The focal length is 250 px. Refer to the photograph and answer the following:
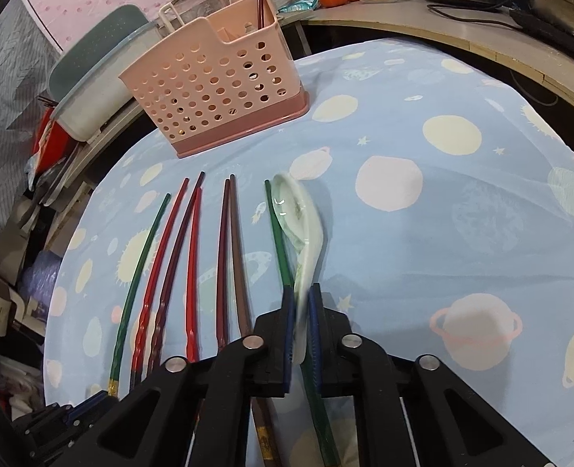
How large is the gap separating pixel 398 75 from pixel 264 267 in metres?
0.268

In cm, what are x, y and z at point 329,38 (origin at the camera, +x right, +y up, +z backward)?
(11.6, 57.9, -56.9)

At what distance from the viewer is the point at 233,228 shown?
186 millimetres

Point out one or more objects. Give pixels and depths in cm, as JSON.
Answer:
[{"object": "basket", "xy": [216, 80], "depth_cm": 21.8}, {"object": "spoon", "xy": [300, 223], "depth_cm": 15.8}]

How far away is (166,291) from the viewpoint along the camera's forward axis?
180 mm

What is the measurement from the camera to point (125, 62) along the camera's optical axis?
441 mm

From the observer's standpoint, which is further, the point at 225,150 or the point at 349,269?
the point at 225,150

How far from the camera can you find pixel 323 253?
5.92 inches

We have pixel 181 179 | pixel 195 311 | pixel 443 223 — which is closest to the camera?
pixel 443 223

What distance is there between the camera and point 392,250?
134 mm

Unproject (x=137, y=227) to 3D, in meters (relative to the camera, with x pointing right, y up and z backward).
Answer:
(-0.176, 0.007, -0.257)

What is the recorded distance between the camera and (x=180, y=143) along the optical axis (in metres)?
0.291

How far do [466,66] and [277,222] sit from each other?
329mm

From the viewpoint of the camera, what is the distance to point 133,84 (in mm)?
212

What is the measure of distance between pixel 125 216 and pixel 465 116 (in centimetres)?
40.6

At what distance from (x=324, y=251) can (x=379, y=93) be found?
192mm

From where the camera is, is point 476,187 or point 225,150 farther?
point 225,150

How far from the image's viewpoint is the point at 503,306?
90mm
